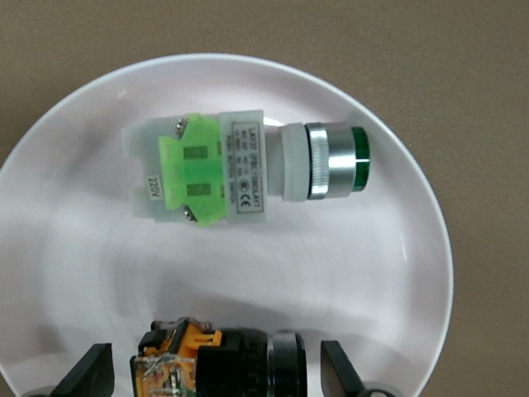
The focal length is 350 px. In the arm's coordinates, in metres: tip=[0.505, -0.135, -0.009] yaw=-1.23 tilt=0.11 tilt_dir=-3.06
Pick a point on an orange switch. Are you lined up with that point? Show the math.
Orange switch: at (218, 377)
Spot straight below the gripper: (216, 348)
Gap right in the image ~ 0.004 m
Gap up in the image ~ 0.007 m (measured in the arm's xy plane; from this camera angle, the point appears below the landing spot)
Image right, in the arm's axes = (cos(yaw), sin(yaw)) = (cos(-1.23), sin(-1.23)) = (0.334, -0.942)
Image up, in the arm's axes = (-sin(yaw), cos(yaw)) = (0.942, 0.334)
Move = gap right * image right + gap up * image up = 0.004 * (0.334, -0.942) + 0.007 * (0.942, 0.334) = (0.008, -0.001) m
New position = tip + move = (0.505, -0.135) + (0.008, -0.001) = (0.513, -0.136) m
Length of the move = sqrt(0.008**2 + (-0.001)**2) = 0.008 m
Lined up (within 0.02 m)? 0.008 < 0.02, so yes
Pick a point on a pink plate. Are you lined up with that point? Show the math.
Pink plate: at (55, 274)
Spot straight below the gripper: (216, 348)
Gap right in the image ~ -0.069 m
Gap up in the image ~ 0.038 m
Image right, in the arm's axes = (cos(yaw), sin(yaw)) = (cos(-1.23), sin(-1.23)) = (0.334, -0.942)
Image up, in the arm's axes = (-sin(yaw), cos(yaw)) = (0.942, 0.334)
Move = gap right * image right + gap up * image up = -0.069 * (0.334, -0.942) + 0.038 * (0.942, 0.334) = (0.013, 0.078) m
New position = tip + move = (0.505, -0.135) + (0.013, 0.078) = (0.518, -0.057) m
Length of the move = sqrt(0.013**2 + 0.078**2) = 0.079 m
Lined up (within 0.02 m)? 0.079 >= 0.02, so no
